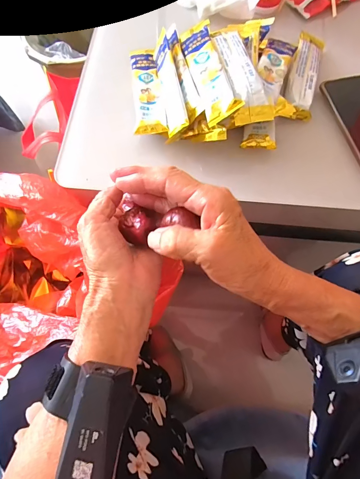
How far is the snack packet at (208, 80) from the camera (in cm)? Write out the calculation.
Edge pixels: (189, 29), (227, 117)
Real size ≈ 11.8 cm
Size in pixels = √((227 - 189)² + (117 - 29)²) = 96 px
Focal length ≈ 300 px
Distance from the camera = focal length · real size / size in pixels = 300 · 11.8 / 96 = 36.9 cm
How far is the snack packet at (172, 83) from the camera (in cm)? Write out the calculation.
Edge pixels: (161, 31), (179, 133)
Real size ≈ 13.4 cm
Size in pixels = √((179 - 161)² + (133 - 31)²) = 104 px
Distance from the camera = focal length · real size / size in pixels = 300 · 13.4 / 104 = 38.7 cm
